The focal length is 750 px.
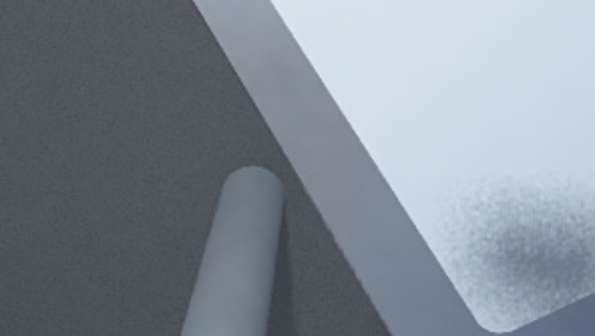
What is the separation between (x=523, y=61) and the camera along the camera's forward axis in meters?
0.373

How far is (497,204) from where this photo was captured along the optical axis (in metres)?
0.411

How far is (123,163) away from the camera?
1.105m

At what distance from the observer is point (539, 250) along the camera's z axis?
16.65 inches

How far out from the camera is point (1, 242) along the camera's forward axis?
117.4cm

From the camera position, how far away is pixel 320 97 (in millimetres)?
389

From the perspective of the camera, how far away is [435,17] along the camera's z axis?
1.200 ft

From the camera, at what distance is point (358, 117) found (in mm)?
392
